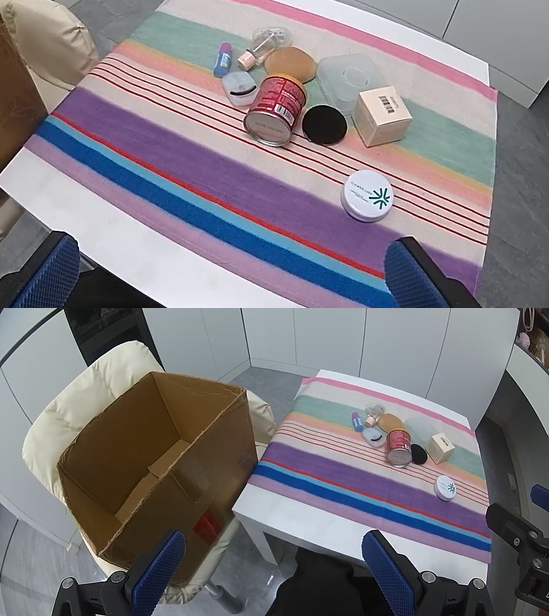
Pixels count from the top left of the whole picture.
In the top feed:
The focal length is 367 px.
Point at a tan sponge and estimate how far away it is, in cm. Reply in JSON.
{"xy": [291, 62], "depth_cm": 46.8}
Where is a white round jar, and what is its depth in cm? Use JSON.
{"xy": [368, 196], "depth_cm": 35.1}
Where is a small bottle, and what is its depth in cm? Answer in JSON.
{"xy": [261, 49], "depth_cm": 47.0}
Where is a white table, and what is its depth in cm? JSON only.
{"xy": [121, 239], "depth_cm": 34.4}
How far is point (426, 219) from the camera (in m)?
0.35
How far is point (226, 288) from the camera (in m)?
0.32
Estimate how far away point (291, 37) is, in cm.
51.6
